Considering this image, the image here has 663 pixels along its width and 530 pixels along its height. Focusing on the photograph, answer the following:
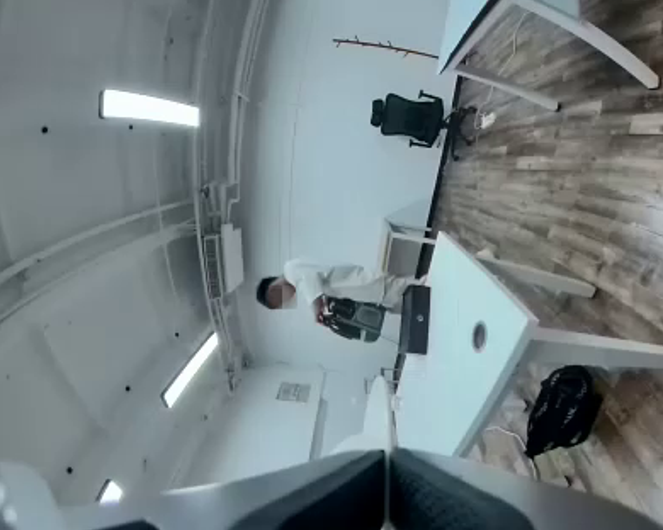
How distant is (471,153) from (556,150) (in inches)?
57.33

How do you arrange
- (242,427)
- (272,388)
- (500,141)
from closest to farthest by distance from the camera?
(500,141) → (242,427) → (272,388)

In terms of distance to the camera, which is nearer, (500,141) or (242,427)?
(500,141)

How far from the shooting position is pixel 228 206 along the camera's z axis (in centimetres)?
359.0

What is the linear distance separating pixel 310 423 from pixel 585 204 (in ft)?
13.759

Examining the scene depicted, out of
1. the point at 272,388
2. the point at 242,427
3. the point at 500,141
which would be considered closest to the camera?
the point at 500,141

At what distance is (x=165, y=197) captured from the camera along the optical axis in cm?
326.6

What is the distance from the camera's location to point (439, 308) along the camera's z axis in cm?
71.4

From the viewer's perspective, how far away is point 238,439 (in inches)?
128.99

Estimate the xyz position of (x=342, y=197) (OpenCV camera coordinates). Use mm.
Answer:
(142, -960, 3760)

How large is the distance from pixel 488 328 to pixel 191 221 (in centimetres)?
389.1

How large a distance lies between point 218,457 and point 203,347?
1.650 metres

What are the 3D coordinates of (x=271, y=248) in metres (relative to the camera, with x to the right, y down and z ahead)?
(-0.945, -0.264, 4.173)

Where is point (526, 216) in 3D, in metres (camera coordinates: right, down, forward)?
(1.212, -0.374, 1.387)

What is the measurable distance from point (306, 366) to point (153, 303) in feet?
9.703

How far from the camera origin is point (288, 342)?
474.4 cm

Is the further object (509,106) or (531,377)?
(509,106)

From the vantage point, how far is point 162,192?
319.1cm

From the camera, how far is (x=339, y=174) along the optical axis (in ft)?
12.037

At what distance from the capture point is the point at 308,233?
3999 mm

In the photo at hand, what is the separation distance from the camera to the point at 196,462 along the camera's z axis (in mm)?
2844

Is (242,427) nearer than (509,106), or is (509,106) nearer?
(509,106)

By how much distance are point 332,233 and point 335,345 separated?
2.058m
